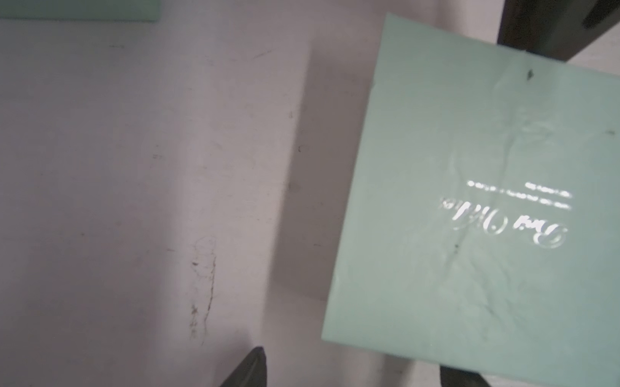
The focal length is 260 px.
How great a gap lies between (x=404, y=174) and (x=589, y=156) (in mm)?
54

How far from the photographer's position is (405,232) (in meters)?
0.071

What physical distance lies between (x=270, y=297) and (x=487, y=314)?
2.95 inches

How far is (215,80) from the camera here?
10.8 cm

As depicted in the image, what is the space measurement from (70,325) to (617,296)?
18.7 cm

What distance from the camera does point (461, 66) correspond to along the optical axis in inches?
2.79

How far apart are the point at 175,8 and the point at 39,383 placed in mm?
145

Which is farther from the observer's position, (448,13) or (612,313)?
(448,13)

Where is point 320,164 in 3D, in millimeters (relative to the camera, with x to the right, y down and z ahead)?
(5, -11, 104)

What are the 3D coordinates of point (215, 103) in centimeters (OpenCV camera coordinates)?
(-3.7, -3.4, 10.7)

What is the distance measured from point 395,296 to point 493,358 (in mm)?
33

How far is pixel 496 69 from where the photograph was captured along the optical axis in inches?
2.78

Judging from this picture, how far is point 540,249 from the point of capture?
0.069 meters

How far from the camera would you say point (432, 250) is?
0.071m

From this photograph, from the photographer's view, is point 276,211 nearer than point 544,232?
No

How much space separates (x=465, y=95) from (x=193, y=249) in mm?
108

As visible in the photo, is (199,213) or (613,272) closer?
(613,272)

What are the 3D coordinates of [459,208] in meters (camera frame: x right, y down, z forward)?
(0.043, 0.004, 0.071)

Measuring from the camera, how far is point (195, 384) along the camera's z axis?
0.336 ft

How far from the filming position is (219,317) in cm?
10.4

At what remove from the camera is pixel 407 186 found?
2.81 inches
